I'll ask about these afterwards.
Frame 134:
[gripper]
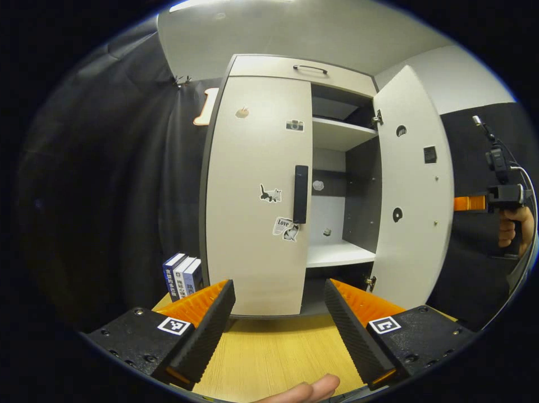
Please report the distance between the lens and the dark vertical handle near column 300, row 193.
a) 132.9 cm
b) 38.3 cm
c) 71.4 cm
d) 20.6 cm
b

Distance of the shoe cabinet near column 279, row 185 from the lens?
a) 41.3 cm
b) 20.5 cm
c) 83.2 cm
a

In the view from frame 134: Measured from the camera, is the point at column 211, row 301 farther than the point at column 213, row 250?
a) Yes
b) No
b

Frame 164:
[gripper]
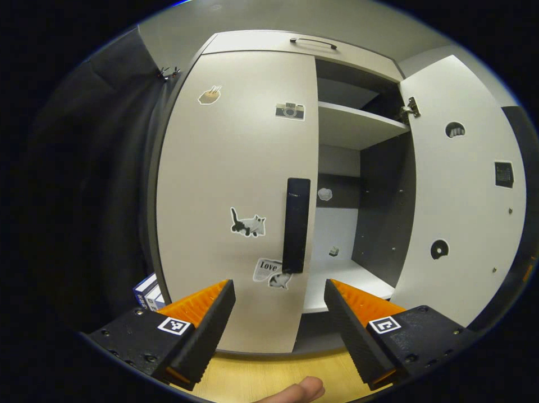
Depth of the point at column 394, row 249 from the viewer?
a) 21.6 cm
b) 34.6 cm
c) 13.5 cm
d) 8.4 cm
b

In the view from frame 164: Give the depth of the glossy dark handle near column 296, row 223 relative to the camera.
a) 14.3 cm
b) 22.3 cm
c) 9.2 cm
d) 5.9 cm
b

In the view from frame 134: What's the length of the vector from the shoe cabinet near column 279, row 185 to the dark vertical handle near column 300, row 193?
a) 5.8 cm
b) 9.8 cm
a

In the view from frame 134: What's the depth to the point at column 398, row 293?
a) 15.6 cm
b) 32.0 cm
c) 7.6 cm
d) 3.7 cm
b

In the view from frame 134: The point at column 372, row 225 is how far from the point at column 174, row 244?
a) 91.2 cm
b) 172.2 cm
a

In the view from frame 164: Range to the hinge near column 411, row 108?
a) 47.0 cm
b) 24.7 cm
b

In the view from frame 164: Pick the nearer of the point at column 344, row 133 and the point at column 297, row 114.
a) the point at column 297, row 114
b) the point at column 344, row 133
a

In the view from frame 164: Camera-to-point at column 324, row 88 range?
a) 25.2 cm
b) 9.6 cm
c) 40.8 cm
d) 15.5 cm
c

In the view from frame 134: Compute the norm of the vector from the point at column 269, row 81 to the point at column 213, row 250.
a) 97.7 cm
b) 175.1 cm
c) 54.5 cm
c

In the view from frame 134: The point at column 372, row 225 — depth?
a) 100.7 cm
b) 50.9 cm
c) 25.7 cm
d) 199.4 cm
b

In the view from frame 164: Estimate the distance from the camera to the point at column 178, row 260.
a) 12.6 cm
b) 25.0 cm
b

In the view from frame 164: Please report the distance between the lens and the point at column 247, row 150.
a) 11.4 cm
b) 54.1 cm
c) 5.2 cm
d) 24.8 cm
d

